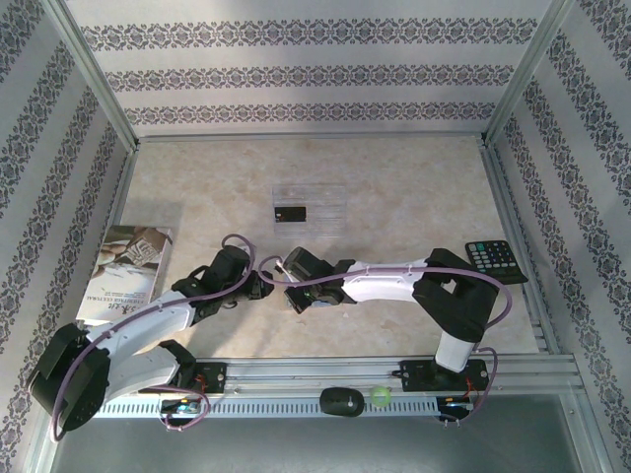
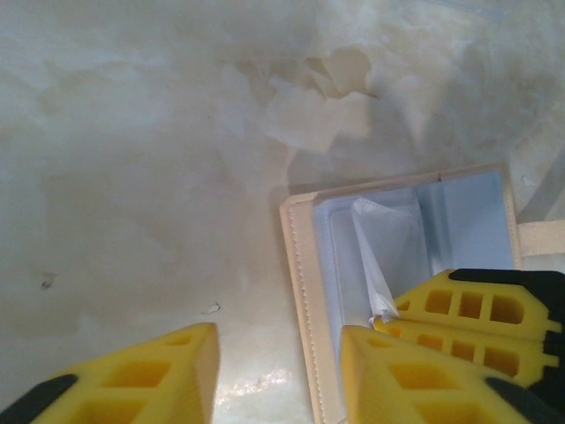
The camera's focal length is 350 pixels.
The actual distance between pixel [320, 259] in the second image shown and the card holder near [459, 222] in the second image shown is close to eighty-six millimetres.
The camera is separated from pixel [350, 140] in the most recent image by one hundred seventy-two millimetres.
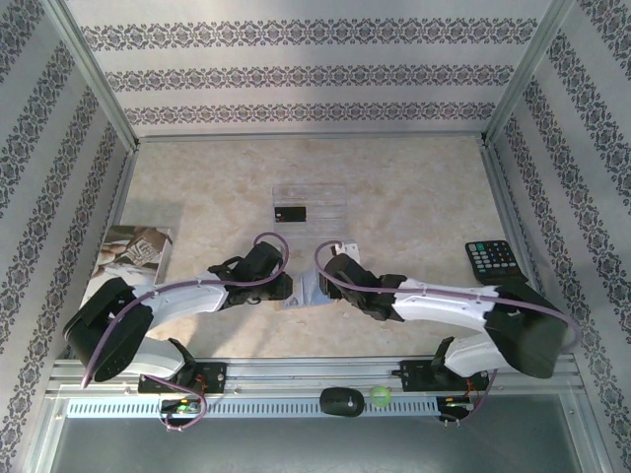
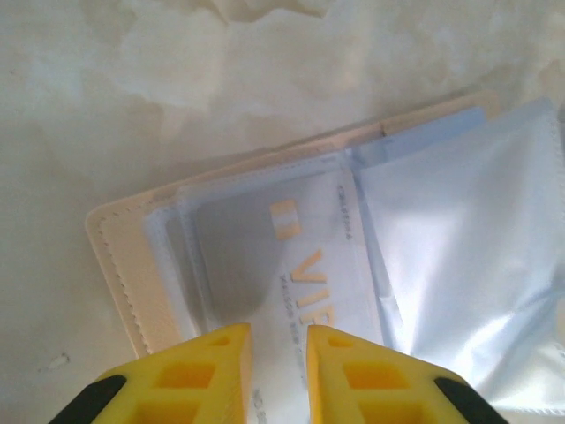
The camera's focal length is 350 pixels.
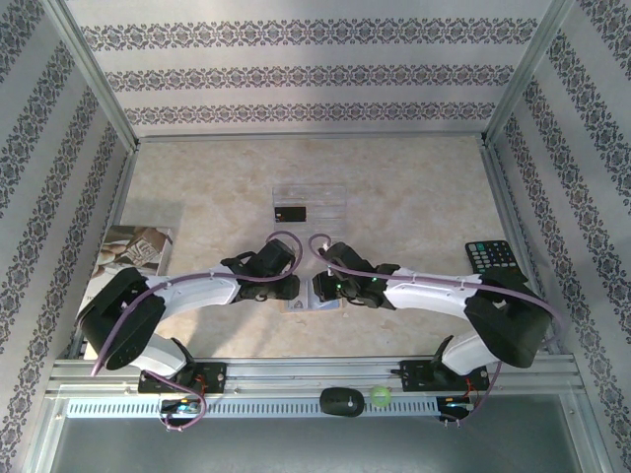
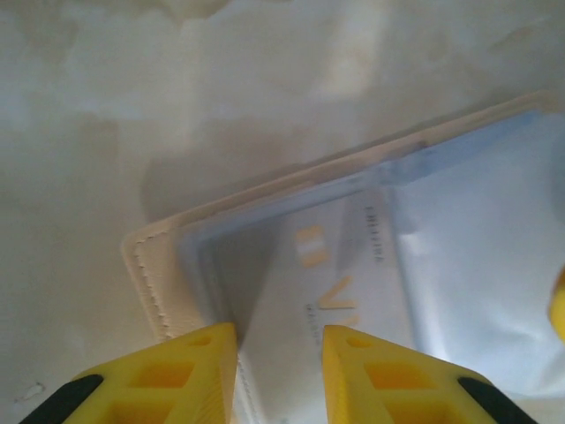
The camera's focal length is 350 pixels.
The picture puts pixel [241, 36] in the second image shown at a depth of one hundred fifty millimetres.
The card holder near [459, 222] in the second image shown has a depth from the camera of one hundred eighty-eight millimetres.
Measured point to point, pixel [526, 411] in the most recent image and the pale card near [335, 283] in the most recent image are one hundred thirteen millimetres apart.
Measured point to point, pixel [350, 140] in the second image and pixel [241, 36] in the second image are sixty-nine millimetres apart.
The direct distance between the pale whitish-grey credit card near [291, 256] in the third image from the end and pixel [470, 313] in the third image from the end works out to seventy-nine millimetres.
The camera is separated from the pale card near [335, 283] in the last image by one hundred ten millimetres.
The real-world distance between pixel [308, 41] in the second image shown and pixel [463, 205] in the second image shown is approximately one hundred twenty-one millimetres.
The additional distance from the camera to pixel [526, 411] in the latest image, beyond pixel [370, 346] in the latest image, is sixty-nine millimetres.
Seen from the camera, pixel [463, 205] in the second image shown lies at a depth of one hundred ninety-two millimetres.
